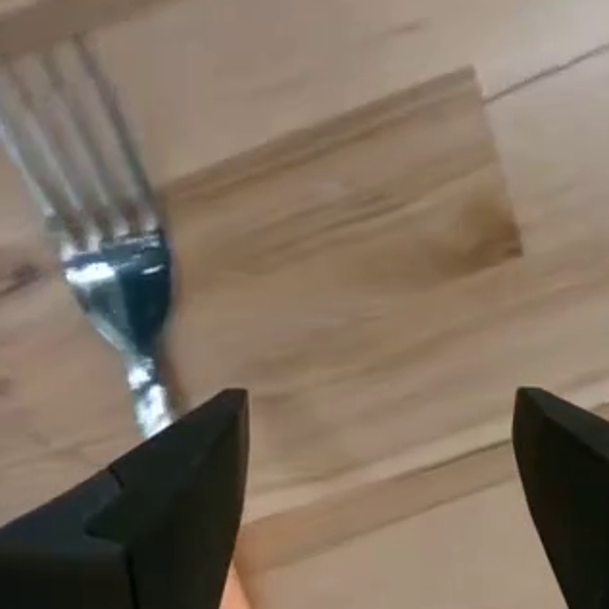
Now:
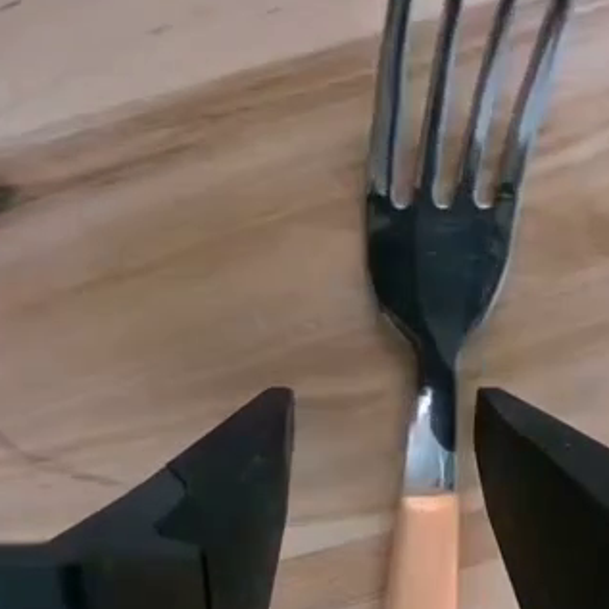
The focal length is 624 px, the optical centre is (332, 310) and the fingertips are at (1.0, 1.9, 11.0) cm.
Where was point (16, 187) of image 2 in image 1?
[36, 266]
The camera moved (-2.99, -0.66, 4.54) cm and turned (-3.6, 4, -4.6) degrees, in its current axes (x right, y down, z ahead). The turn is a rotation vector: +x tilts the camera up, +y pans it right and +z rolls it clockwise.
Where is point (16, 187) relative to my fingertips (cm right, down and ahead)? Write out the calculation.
In image 1: (36, 266)
Lens distortion: small, but there's too little parallax to triangulate reliably
Depth by eye ≈ 9.4 cm
Right of the camera = (x - centre x) × depth / focal length = (16 - 332) × 9.4 / 624 = -4.8 cm
Down from the camera = (y - centre y) × depth / focal length = (187 - 310) × 9.4 / 624 = -1.9 cm
Offset = (right, down, depth) - fingertips = (-4.8, -1.9, 9.4) - (1.0, 1.9, 11.0) = (-5.8, -3.8, -1.6) cm
Between the fingers? no
